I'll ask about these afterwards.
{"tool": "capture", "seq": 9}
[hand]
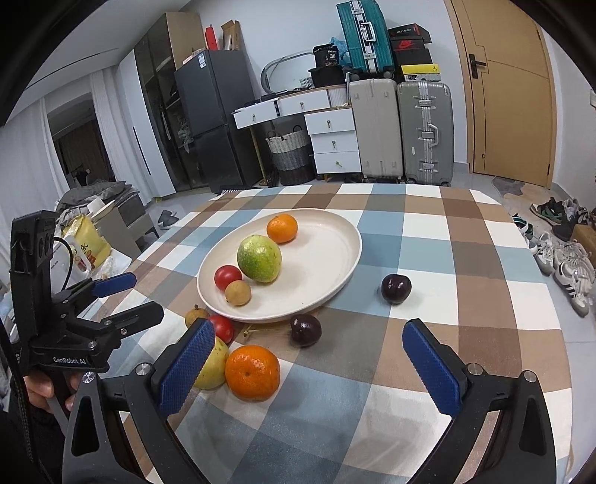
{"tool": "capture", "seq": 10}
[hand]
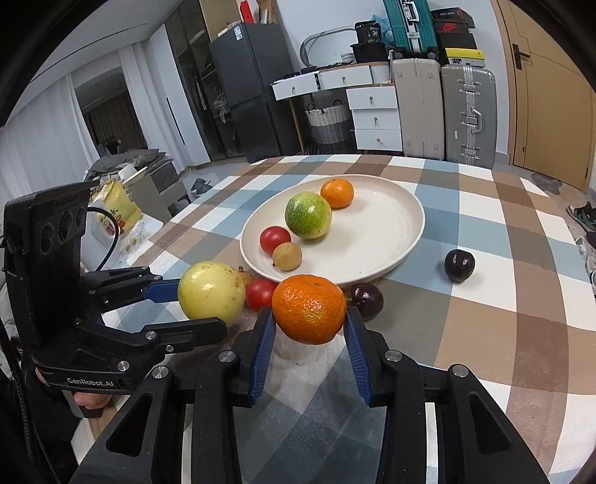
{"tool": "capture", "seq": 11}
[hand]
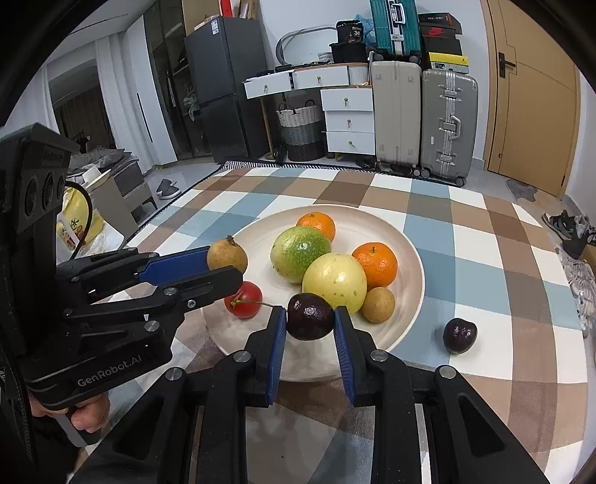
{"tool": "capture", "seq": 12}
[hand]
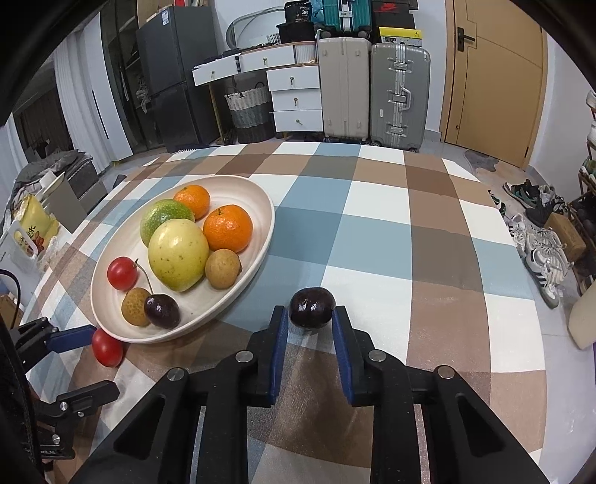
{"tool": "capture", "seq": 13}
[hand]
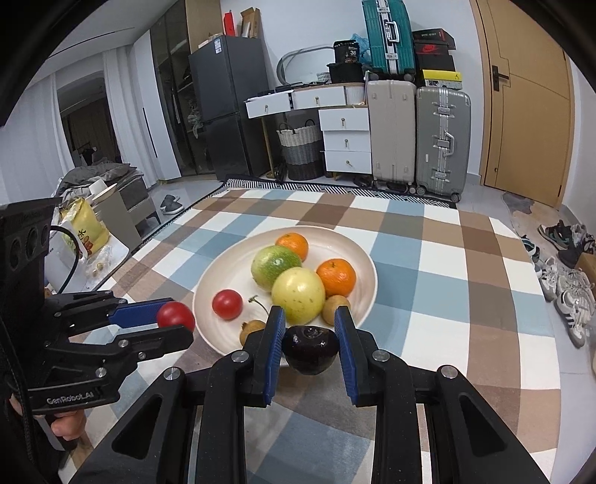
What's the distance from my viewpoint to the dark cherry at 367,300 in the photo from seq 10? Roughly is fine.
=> That's 0.16 meters.
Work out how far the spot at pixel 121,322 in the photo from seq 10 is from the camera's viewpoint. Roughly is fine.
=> Around 0.23 meters.
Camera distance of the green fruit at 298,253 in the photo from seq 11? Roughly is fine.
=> Looks like 0.18 meters.
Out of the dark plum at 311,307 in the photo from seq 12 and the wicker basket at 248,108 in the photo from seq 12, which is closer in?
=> The closer one is the dark plum.
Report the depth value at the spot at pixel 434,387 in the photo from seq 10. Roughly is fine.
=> It's 0.06 meters away.
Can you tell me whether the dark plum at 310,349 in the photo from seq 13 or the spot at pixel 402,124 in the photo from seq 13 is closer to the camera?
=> Should be the dark plum at 310,349 in the photo from seq 13.
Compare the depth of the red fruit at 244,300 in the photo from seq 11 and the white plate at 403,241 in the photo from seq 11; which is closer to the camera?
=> That's the red fruit.
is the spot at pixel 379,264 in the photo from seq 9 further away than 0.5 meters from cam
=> No.
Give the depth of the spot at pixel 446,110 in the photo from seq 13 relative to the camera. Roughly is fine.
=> Close to 0.94 meters.
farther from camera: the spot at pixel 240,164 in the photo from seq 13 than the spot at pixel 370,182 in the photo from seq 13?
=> Yes.
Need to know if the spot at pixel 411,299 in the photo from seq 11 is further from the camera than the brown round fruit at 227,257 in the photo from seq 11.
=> Yes.
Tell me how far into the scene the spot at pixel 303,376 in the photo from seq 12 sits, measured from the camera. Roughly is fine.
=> Approximately 0.12 meters.
